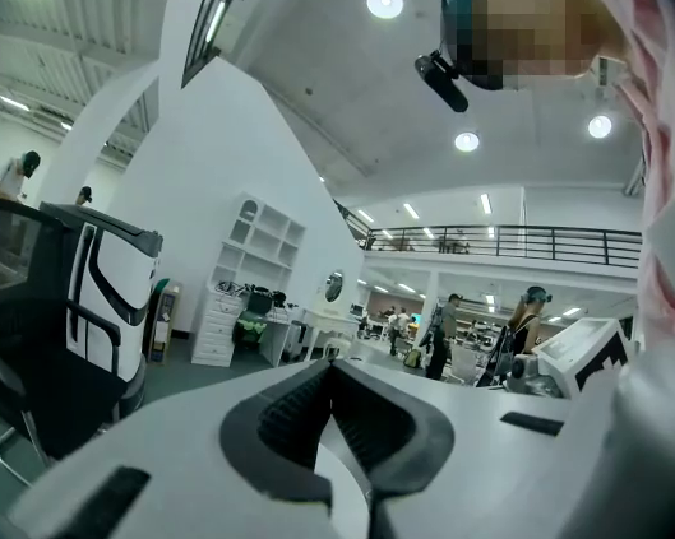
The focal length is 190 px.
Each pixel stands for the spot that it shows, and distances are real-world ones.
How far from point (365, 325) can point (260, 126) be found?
616.4 cm

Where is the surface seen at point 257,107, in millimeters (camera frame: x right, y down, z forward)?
(-1071, -2222, 2015)

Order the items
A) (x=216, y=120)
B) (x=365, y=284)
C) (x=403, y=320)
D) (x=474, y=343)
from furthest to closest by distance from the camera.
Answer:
(x=365, y=284)
(x=403, y=320)
(x=474, y=343)
(x=216, y=120)

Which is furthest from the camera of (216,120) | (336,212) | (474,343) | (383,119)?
(383,119)

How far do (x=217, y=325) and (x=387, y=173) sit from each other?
6737mm

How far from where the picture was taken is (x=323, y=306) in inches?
125.97

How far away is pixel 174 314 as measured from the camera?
1288mm

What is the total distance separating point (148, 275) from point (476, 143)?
17.346ft

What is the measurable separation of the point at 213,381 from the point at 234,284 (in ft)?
3.284

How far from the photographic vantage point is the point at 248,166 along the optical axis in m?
2.084

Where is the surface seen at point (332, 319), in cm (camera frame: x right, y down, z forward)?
(-7.3, 74.5, 281.6)

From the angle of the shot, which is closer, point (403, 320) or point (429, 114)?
point (429, 114)

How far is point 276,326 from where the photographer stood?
2.304 metres

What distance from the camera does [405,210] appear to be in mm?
6951

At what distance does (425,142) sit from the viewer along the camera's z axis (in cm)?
466.8

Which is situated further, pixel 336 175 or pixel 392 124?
pixel 336 175

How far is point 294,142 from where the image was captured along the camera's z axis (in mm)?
2485

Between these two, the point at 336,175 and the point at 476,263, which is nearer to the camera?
the point at 476,263

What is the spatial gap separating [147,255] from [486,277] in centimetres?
500.5

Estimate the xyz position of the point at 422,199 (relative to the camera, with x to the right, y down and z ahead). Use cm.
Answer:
(295.1, -239.8, 611.1)

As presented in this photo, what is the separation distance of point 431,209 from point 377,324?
4563mm

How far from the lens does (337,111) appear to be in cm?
455.8

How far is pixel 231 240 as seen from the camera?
1.915 meters
